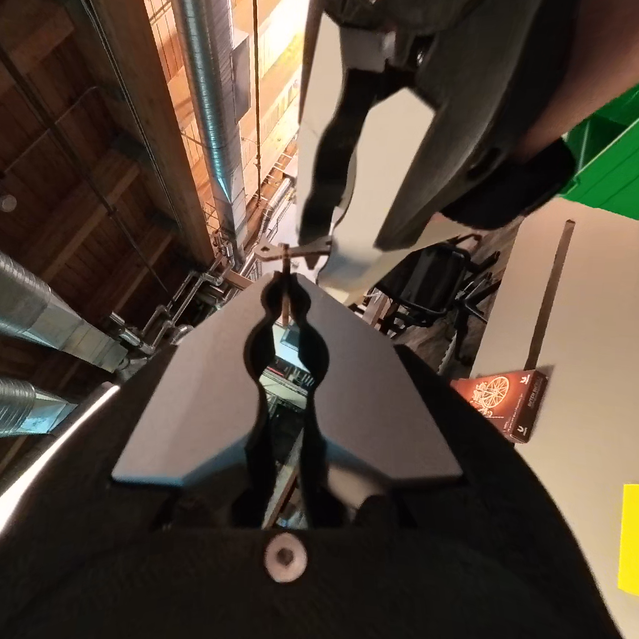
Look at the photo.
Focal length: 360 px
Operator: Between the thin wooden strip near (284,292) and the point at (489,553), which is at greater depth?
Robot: The thin wooden strip near (284,292) is deeper.
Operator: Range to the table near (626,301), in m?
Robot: Approximately 0.428 m.
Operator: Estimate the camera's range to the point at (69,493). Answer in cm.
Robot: 5.8 cm, roughly.
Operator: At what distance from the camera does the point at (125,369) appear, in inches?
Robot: Depth: 171.6 in.
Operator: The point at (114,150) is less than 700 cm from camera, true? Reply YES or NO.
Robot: YES.
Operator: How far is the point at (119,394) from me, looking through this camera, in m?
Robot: Its depth is about 0.077 m.
